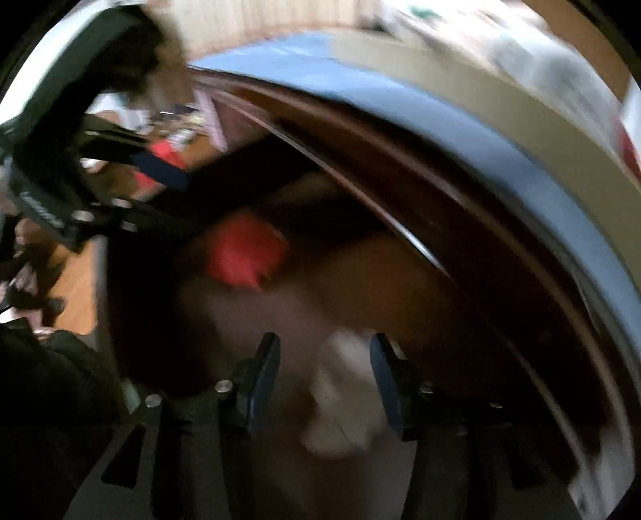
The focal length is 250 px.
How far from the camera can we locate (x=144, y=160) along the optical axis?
0.133 metres

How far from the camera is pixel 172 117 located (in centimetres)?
188.2

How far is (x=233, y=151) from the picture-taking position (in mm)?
192

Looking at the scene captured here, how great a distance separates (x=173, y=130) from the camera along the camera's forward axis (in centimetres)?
164.8

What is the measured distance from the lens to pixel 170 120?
1824 millimetres

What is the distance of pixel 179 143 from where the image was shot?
1472 mm

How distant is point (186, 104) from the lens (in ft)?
6.401

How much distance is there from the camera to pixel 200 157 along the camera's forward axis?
1370 mm
